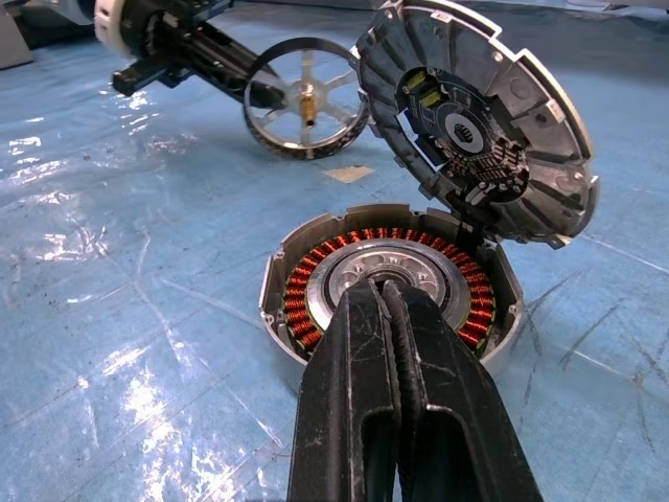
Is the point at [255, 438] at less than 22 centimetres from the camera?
yep
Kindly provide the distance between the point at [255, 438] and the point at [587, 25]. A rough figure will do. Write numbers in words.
sixty-six centimetres
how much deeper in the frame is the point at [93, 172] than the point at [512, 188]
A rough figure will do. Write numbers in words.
eighteen centimetres
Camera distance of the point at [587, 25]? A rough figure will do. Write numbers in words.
fifty-four centimetres
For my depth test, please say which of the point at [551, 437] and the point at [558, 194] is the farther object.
the point at [551, 437]
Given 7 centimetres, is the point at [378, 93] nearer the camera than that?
nope
